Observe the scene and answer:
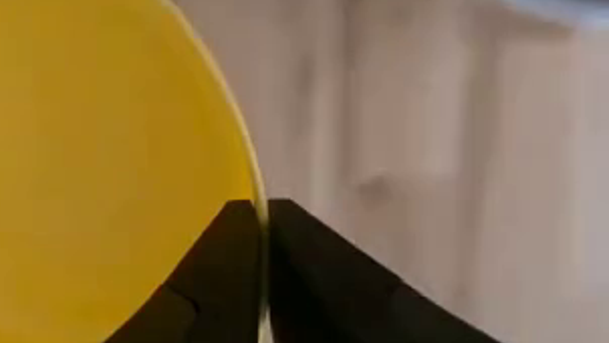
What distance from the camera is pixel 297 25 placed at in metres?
0.22

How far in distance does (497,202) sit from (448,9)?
0.07m

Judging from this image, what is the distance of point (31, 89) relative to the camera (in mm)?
136

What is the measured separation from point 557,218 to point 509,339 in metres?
0.05

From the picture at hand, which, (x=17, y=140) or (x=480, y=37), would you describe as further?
(x=480, y=37)

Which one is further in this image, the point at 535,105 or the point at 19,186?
the point at 535,105

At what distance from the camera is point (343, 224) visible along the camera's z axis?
0.24 metres

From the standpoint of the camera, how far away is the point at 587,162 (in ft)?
0.84

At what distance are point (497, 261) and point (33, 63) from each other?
181mm

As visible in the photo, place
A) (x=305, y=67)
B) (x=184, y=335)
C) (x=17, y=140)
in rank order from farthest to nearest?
(x=305, y=67)
(x=17, y=140)
(x=184, y=335)

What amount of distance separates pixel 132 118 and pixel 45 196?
0.091 feet

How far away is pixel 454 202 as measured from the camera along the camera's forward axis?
24.5 cm

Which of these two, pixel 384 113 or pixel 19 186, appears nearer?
pixel 19 186

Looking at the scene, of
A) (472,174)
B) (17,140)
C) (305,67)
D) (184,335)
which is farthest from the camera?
(472,174)

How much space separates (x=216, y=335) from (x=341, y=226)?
17.3cm

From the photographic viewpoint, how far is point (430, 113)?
238 millimetres

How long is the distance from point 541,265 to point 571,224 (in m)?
0.02

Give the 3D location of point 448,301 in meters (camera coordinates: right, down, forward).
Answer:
(0.050, 0.046, 0.250)

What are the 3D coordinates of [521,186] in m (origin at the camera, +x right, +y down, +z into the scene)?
(0.076, 0.005, 0.250)

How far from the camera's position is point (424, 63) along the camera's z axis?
0.770 feet

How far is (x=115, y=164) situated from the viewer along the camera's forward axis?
0.14m

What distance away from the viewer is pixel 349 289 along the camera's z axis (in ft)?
0.25

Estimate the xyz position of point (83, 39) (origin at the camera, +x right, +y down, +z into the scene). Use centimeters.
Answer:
(-4.7, -2.8, 13.2)
